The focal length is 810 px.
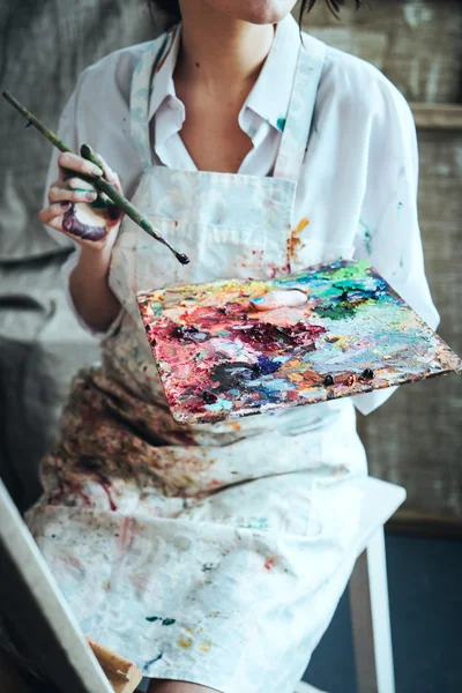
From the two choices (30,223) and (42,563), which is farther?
(30,223)

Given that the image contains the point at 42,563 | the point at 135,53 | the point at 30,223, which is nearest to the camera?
the point at 42,563

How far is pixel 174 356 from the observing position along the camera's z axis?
0.75 meters

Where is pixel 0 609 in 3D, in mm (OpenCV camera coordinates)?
(-163, 186, 570)

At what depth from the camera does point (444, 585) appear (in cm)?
163

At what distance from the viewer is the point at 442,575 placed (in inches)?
64.8

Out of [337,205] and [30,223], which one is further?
[30,223]

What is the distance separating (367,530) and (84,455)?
1.23ft

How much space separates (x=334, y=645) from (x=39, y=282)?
881 millimetres

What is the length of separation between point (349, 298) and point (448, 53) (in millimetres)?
610

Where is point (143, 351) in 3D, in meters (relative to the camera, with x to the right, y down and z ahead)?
(-0.11, 0.01, 1.02)

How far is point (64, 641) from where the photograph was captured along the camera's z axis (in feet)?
1.71

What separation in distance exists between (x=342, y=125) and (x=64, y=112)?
1.26 ft

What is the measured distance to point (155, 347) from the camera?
764 mm

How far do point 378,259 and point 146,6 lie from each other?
50 cm

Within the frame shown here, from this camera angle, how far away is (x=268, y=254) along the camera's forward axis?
967 mm

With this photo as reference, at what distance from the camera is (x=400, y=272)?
1.01m

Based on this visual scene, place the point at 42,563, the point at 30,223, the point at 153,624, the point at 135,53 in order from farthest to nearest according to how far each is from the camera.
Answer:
the point at 30,223 → the point at 135,53 → the point at 153,624 → the point at 42,563

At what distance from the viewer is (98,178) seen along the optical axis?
89 centimetres

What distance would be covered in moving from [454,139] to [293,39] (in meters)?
0.45

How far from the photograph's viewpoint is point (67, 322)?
1412 mm

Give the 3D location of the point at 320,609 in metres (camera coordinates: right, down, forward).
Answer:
(0.10, 0.30, 0.92)

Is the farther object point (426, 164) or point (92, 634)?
point (426, 164)
